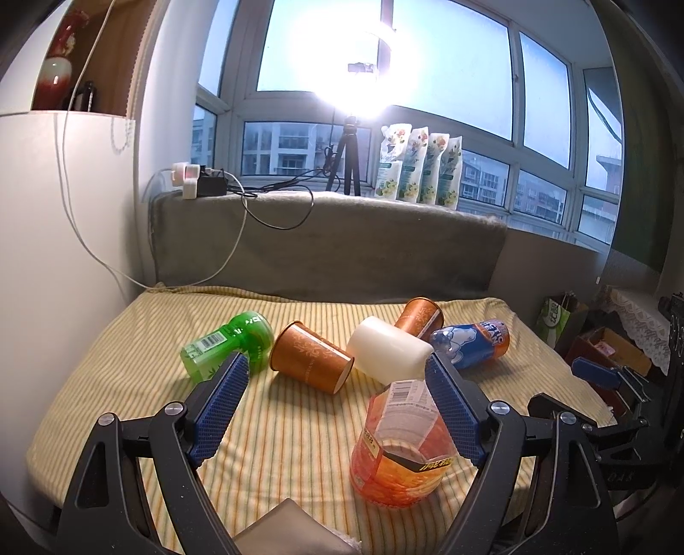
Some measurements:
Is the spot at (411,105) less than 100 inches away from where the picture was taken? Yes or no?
Yes.
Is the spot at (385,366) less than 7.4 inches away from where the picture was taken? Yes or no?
No.
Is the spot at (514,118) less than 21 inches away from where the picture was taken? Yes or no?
No.
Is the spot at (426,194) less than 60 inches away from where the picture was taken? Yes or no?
Yes.
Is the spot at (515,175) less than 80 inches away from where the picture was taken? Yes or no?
Yes.
